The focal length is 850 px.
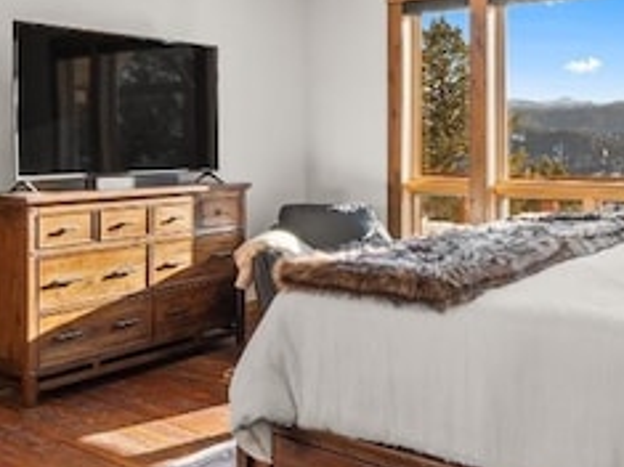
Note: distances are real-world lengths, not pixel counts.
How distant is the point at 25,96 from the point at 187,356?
1.75 meters

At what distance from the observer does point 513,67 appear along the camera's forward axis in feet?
17.3

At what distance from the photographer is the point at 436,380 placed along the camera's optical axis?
2.44 metres

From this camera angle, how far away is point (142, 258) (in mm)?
4703

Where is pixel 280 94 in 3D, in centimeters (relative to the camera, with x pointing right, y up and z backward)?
(-22, 101, -602)

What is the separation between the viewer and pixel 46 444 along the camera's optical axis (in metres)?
3.80

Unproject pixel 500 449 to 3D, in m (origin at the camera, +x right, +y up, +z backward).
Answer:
(0.50, -0.56, -2.29)

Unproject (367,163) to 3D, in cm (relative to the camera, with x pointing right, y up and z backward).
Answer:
(40, 50, -587)

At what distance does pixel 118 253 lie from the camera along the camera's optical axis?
458 centimetres

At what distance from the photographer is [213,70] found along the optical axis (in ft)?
17.1

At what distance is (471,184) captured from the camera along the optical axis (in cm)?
542

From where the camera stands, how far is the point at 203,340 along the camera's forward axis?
529cm

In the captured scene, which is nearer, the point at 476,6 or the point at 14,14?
the point at 14,14

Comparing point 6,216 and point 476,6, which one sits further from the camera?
point 476,6

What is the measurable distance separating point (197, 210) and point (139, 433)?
1.46m

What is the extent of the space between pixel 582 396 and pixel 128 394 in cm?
283

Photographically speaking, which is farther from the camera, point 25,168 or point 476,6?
point 476,6

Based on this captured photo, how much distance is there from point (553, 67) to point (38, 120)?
301 centimetres

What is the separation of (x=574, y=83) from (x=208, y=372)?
274 cm

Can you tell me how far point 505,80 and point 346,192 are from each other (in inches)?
55.2

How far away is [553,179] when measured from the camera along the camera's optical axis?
518 cm
